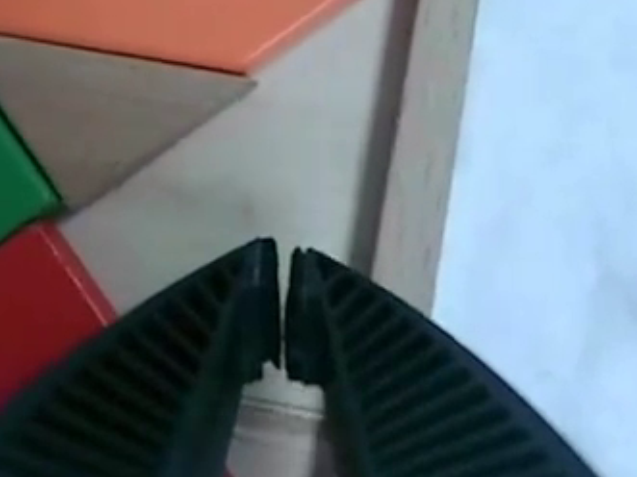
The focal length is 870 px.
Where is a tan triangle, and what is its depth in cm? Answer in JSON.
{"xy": [97, 114], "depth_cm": 14.3}
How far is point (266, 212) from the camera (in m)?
0.146
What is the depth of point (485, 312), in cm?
14.5
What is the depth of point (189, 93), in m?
0.144
